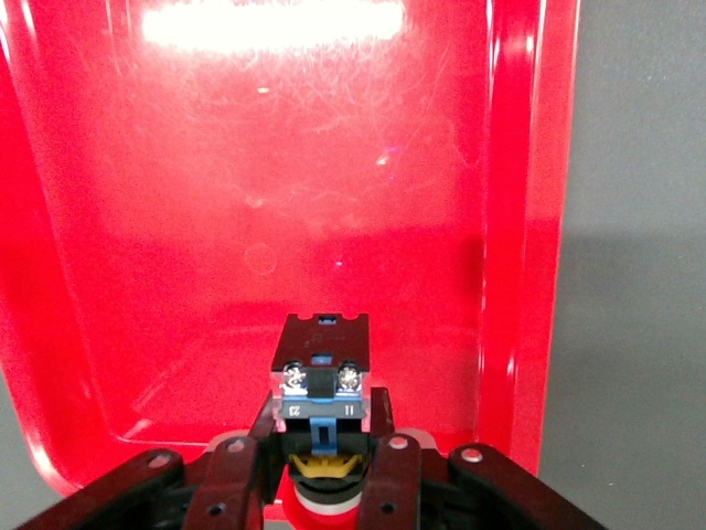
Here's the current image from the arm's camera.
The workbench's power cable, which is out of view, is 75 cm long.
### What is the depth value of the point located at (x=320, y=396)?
11.8 cm or so.

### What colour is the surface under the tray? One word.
Grey

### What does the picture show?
A black gripper holds a small black and blue component with two metal screws over a shiny red plastic tray on a grey surface.

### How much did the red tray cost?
Can't tell from the photo.

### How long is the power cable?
The power cable is 75 cm long.

